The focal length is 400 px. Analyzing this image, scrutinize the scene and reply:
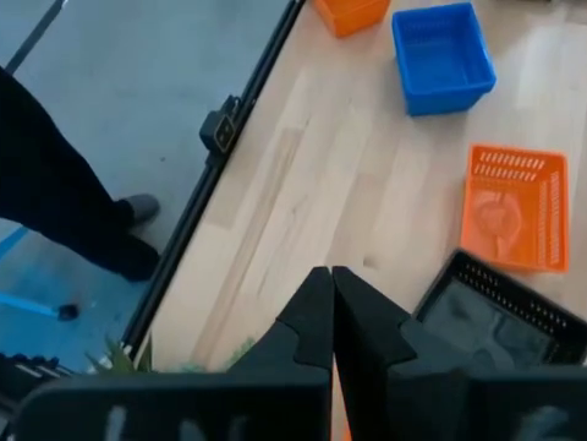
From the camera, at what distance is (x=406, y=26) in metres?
0.608

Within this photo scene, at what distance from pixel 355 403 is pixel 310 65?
65.5 cm

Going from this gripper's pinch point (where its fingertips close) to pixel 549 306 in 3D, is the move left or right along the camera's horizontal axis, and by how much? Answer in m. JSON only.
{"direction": "right", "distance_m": 0.259}

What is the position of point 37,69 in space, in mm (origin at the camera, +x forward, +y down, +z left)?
(1982, -774, 1312)

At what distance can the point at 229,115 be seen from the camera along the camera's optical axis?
1.973ft

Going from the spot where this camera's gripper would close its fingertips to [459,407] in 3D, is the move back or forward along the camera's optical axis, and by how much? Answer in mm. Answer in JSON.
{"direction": "back", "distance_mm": 70}

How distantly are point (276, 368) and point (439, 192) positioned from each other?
511 mm

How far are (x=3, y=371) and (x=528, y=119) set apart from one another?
2.695ft

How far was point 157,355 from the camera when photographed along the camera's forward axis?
18.34 inches

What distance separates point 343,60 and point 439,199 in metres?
0.297

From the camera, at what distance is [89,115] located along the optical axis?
1811mm

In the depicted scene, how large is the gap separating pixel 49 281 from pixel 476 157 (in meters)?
1.498

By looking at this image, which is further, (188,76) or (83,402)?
(188,76)

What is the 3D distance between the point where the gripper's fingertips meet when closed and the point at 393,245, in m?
0.403

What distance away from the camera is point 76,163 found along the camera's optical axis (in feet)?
3.233

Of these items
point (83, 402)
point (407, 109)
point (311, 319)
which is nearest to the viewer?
point (83, 402)

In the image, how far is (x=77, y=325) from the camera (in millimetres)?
1351

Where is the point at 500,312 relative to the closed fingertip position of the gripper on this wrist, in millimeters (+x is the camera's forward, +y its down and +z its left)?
(339, 88, -228)

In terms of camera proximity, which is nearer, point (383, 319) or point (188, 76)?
point (383, 319)

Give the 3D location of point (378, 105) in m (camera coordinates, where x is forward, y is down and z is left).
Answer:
(0.610, -0.179, -0.133)

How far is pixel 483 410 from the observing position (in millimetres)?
35

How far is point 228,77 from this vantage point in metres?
1.784

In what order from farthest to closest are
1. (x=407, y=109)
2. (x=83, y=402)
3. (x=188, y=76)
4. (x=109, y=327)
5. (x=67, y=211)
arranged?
(x=188, y=76) > (x=109, y=327) > (x=67, y=211) > (x=407, y=109) > (x=83, y=402)

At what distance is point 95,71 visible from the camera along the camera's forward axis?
1920mm

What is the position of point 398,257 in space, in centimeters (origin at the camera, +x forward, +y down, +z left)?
(48.7, 4.6, -13.0)

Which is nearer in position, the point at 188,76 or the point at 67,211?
the point at 67,211

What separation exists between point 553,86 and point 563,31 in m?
0.117
